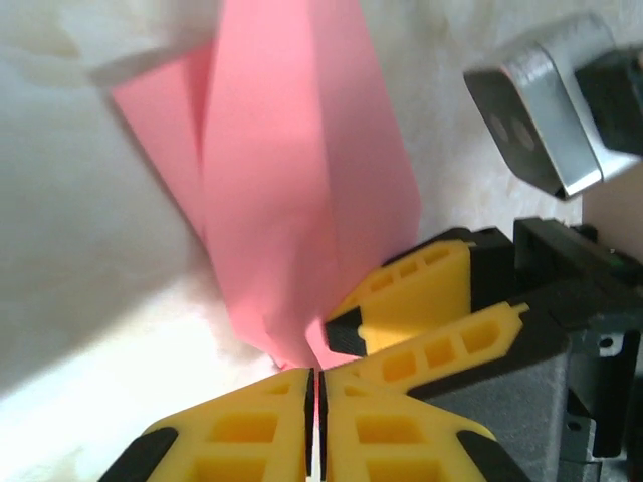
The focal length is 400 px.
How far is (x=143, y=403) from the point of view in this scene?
11.3 cm

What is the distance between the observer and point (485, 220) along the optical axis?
0.761 ft

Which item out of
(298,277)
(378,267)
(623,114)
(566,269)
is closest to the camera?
(623,114)

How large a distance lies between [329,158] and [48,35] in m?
0.087

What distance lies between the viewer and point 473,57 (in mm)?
195

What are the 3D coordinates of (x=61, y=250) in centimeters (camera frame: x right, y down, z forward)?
(-6.0, 0.1, 9.3)

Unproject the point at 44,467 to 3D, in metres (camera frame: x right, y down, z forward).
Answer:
(-0.068, 0.056, 0.099)

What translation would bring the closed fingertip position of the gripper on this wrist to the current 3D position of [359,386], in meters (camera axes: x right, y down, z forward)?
(0.008, -0.005, -0.013)

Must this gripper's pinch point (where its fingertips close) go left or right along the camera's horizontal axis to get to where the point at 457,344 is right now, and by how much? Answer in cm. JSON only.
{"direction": "right", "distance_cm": 3.7}

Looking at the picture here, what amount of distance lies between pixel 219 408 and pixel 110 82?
7.9cm

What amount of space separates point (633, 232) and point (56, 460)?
0.174 m

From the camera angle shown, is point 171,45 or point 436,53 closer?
point 171,45

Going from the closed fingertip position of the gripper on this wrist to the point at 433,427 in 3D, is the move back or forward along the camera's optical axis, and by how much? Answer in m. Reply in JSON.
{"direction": "back", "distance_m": 0.029}

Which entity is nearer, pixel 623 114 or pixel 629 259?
pixel 623 114

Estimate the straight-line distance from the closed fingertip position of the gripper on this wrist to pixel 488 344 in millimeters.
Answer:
48

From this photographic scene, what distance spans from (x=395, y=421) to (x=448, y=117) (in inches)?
6.23

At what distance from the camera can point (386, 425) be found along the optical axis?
0.071m

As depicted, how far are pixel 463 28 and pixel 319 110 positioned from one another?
100 mm

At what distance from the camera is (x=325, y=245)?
14.9 centimetres

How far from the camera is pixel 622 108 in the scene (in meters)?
0.084

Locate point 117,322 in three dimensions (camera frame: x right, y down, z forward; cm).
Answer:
(-5.2, 2.1, 10.4)

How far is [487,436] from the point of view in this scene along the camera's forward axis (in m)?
0.062

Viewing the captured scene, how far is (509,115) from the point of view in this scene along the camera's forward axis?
106mm

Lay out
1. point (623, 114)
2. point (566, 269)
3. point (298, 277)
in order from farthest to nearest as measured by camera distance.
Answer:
point (298, 277) > point (566, 269) > point (623, 114)

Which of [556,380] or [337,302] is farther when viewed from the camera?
[337,302]

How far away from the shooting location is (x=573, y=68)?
0.088m

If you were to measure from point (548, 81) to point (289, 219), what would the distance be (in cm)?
8.3
